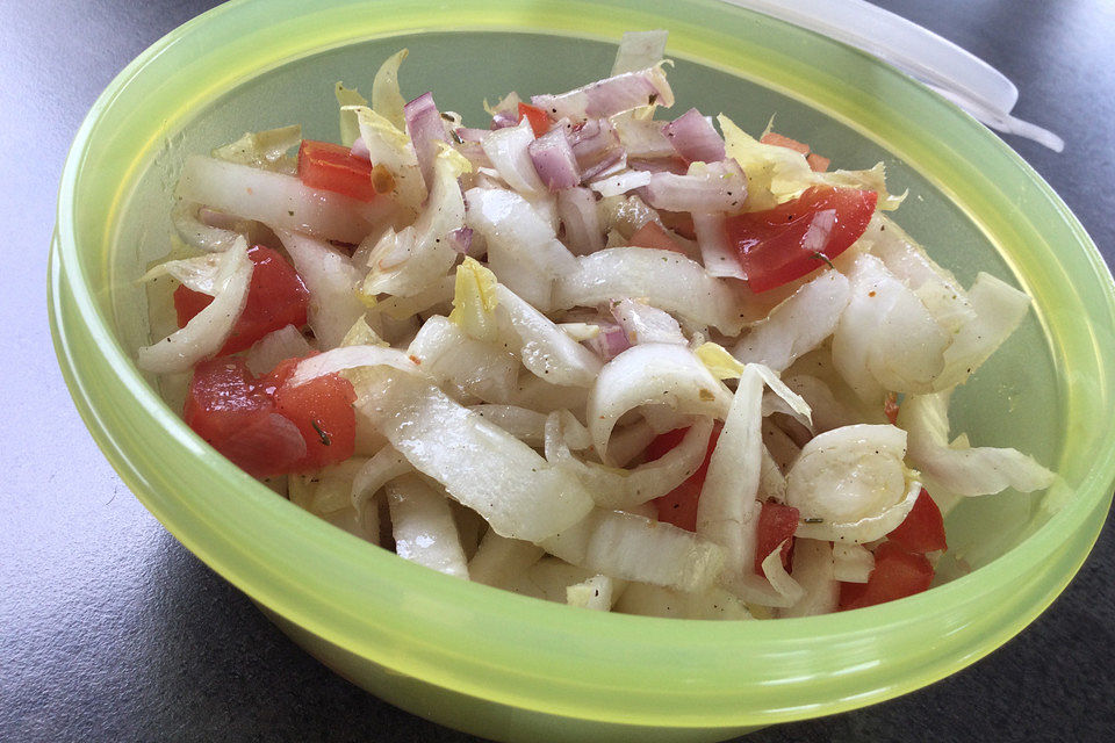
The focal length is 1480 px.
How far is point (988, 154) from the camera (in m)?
0.334
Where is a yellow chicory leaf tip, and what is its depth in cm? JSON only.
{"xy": [474, 297], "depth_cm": 25.8}
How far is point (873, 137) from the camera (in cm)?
35.6
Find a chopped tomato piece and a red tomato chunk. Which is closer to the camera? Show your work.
Chopped tomato piece: at (799, 233), depth: about 28.5 cm
Red tomato chunk: at (271, 417), depth: about 25.2 cm
Depths: 25.2 < 28.5
Answer: red tomato chunk
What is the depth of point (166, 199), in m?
0.298
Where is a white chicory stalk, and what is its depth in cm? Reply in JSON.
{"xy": [470, 455], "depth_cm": 24.9}
